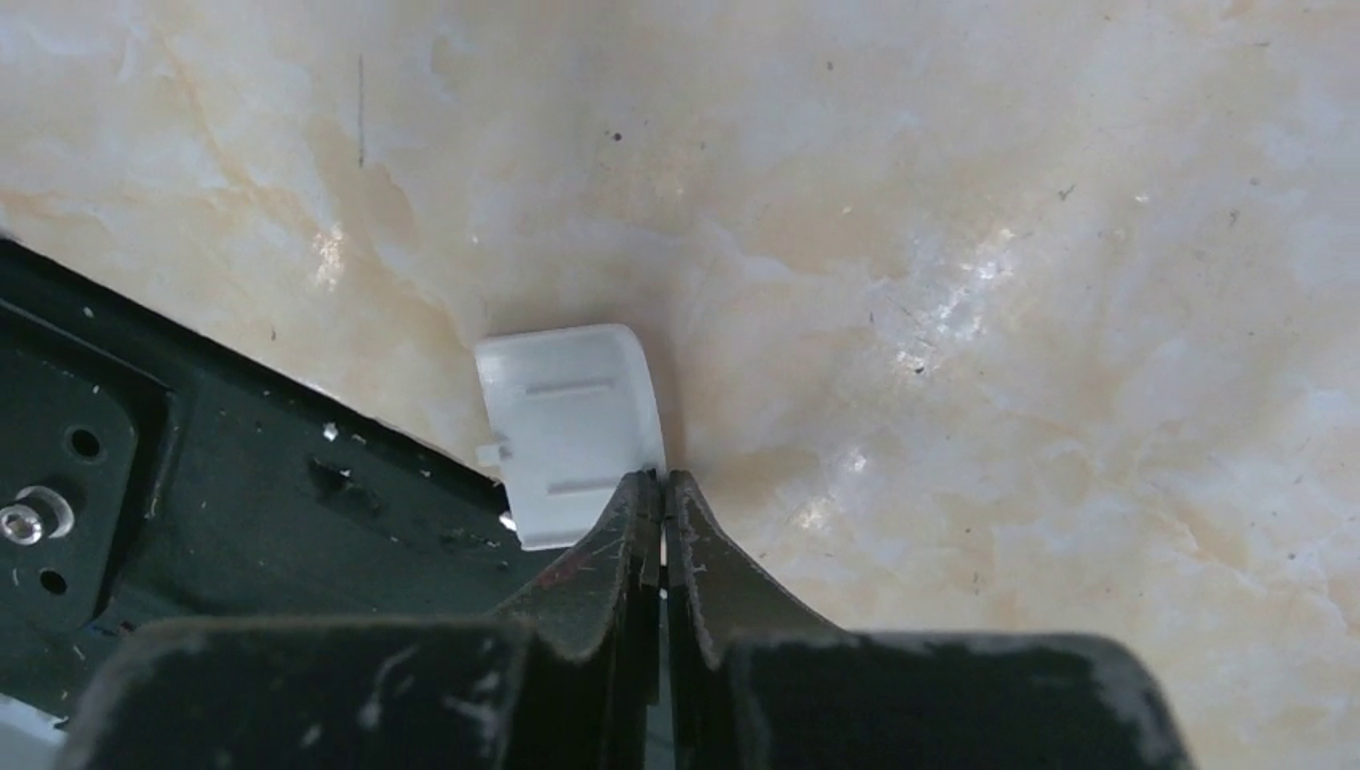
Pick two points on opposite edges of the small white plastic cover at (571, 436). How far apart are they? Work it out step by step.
Physical span: about 4.1 cm
Edge pixels: (478, 448), (660, 425)
Span in the image = sqrt((660 - 478)^2 + (448 - 425)^2) = 183 px
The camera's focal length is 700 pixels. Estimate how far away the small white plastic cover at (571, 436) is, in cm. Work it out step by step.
Depth = focal length * physical span / span in the image = 700 * 4.1 / 183 = 15.7 cm
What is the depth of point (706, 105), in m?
0.125
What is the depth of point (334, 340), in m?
0.147
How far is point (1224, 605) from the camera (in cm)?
15.2
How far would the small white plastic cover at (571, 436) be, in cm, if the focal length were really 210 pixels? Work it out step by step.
Depth = focal length * physical span / span in the image = 210 * 4.1 / 183 = 4.7 cm
